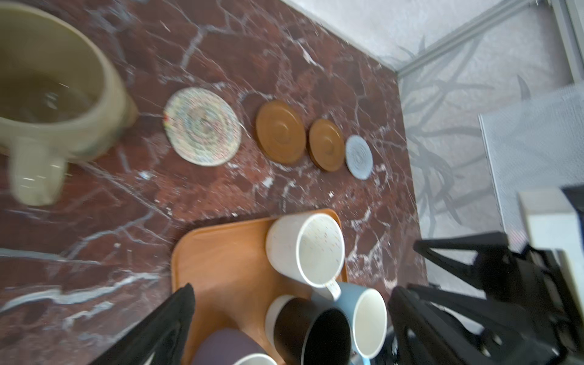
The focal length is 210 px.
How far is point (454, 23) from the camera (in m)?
0.608
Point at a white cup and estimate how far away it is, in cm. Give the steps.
Pixel: (311, 268)
Opposite edges: (266, 249), (344, 258)
Span in the image = √((344 - 266)² + (258 - 249)²) = 79 px
True span ≈ 11.5 cm
Distance = focal length × true span / span in the image = 210 × 11.5 / 79 = 30.6 cm
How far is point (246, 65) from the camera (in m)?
0.363
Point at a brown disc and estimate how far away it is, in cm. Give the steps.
Pixel: (280, 131)
Opposite edges: (274, 100), (287, 163)
Span in the image = √((287 - 274)² + (163 - 100)²) = 64 px
True span ≈ 11.1 cm
Distance = focal length × true span / span in the image = 210 × 11.1 / 64 = 36.4 cm
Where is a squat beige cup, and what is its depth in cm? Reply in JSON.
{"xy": [67, 108], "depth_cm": 21.6}
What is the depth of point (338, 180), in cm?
46.5
